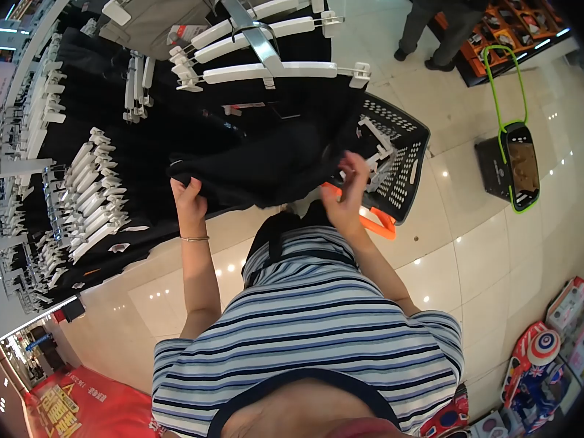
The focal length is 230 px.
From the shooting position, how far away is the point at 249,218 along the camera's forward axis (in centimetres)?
156.3

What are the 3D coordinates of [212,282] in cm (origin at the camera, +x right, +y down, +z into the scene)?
(-15.7, 12.5, 41.3)

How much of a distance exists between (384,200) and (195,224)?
0.938 metres

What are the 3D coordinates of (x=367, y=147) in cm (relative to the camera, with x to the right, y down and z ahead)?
(40.8, -38.5, 112.7)

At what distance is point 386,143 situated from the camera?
1112mm

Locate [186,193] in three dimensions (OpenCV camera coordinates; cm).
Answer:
(-15.3, -3.7, 30.2)

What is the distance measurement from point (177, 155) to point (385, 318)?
33.4cm

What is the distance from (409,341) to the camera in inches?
7.38

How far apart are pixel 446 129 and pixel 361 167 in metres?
1.412

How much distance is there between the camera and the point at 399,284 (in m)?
0.392

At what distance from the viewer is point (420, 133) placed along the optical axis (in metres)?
0.839

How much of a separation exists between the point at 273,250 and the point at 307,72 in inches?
13.69

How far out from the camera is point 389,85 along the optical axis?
1237mm

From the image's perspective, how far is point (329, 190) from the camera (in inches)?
12.83

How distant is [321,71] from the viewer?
0.856ft

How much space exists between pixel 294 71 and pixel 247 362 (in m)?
0.361

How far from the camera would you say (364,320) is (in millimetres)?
221
